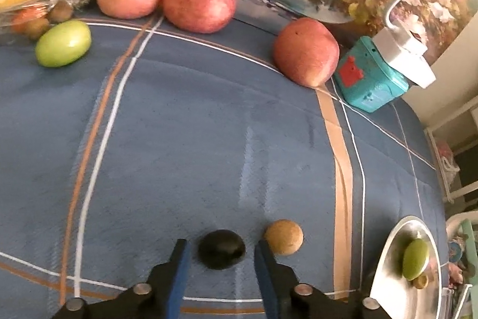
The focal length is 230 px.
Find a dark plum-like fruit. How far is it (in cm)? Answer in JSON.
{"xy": [222, 249], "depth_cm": 12.4}
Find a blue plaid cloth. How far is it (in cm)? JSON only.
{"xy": [160, 146], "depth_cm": 15.0}
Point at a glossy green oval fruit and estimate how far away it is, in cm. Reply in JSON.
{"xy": [63, 43], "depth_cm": 12.2}
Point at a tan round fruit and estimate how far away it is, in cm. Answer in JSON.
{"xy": [284, 237], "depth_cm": 14.1}
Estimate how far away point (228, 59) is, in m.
0.201
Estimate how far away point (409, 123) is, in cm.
35.9
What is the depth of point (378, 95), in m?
0.235
